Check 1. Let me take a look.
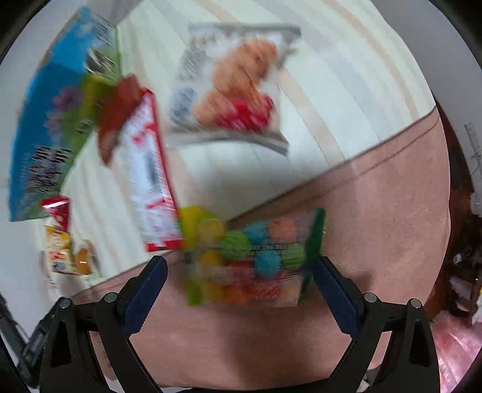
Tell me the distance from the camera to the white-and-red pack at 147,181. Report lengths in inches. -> 5.4 inches
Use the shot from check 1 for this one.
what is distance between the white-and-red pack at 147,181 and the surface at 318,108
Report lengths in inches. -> 5.3 inches
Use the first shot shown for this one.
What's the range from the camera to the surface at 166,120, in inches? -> 5.0 inches
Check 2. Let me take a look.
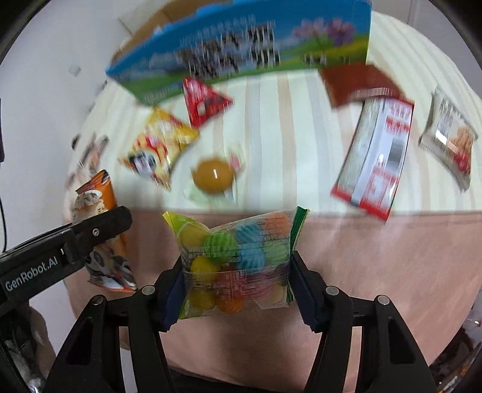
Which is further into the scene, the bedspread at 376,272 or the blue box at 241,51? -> the blue box
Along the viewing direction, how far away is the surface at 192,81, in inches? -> 7.9 inches
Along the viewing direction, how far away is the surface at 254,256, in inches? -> 3.8 inches
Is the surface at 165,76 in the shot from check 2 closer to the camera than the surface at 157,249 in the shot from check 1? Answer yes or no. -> no
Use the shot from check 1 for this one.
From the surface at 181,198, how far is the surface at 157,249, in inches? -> 2.0 inches
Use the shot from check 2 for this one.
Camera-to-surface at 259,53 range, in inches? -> 6.6 inches
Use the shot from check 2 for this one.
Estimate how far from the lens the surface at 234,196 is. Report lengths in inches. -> 7.8 inches
